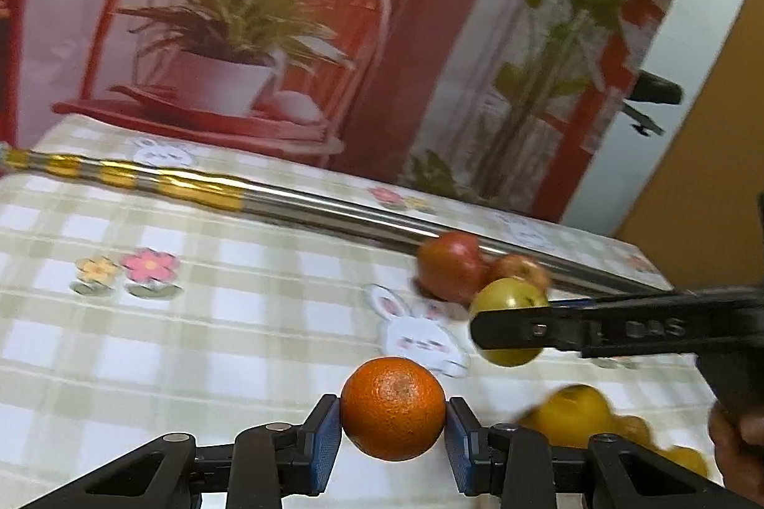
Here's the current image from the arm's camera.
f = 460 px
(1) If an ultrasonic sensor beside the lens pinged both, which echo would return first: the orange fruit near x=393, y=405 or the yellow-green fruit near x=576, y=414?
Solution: The orange fruit
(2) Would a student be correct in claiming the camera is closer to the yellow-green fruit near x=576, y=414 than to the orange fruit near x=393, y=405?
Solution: No
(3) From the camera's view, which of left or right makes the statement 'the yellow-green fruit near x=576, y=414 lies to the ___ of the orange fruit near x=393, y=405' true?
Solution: Right
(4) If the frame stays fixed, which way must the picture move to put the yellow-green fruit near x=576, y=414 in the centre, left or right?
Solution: Left
